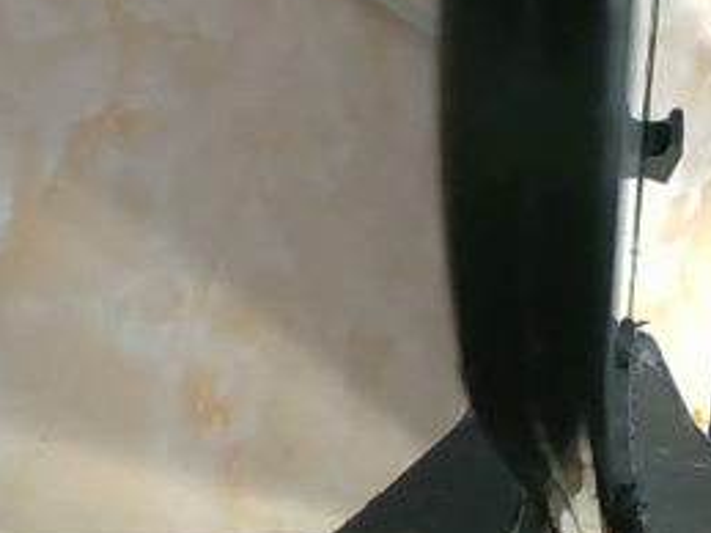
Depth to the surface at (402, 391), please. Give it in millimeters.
280
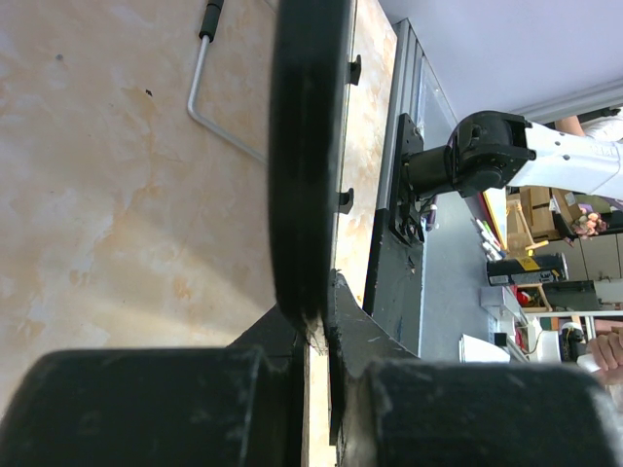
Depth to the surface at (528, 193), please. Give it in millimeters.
3754
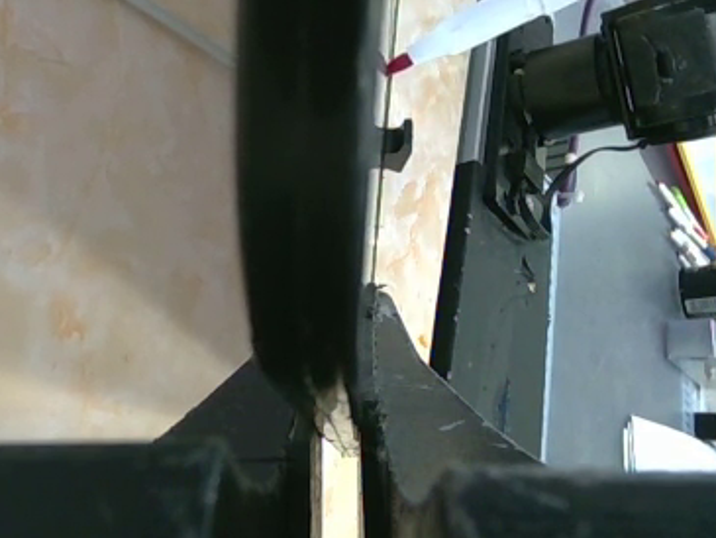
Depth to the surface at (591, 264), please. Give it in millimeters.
621
